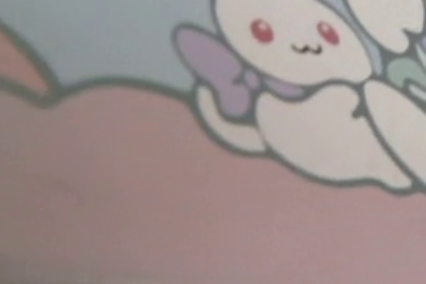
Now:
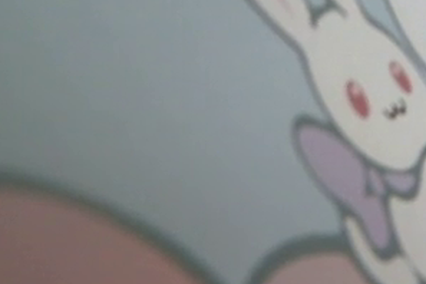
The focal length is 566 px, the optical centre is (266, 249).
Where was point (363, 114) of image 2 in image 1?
moved
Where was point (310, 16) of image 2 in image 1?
moved
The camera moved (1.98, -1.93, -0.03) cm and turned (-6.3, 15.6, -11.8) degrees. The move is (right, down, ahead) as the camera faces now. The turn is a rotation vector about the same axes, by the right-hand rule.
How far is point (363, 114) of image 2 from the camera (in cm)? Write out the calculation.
Same point in image 1: it moved, so can't triangulate
Estimated depth: about 5.9 cm
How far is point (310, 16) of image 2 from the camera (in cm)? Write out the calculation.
Same point in image 1: it moved, so can't triangulate
Estimated depth: about 5.8 cm
